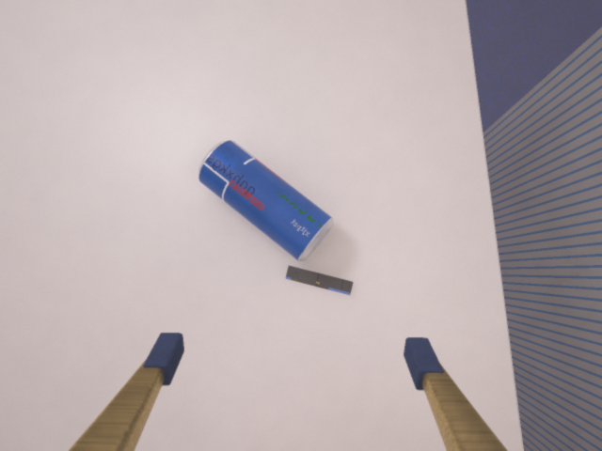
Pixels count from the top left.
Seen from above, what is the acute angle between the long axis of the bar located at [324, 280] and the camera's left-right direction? 14 deg
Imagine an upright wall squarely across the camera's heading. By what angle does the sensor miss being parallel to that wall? 82 deg
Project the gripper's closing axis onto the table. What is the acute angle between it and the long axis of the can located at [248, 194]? 38 deg
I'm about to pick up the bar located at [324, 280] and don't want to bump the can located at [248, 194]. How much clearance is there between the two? 13 millimeters
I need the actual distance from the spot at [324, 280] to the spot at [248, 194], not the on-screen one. 116 millimeters
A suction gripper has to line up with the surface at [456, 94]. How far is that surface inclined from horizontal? 0 deg
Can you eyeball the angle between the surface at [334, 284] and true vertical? 90 deg
